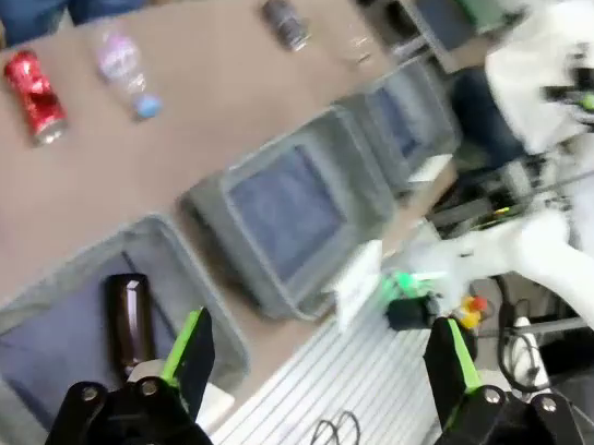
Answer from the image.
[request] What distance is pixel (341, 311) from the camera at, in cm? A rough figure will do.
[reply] 56 cm
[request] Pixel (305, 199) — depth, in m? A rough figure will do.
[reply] 0.66 m
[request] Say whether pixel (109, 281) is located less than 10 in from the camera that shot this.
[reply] no
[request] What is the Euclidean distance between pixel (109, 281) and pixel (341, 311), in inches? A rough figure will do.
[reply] 13 in
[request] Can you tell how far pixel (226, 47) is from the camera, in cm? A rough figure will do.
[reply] 65 cm
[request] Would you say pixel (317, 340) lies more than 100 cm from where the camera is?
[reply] no
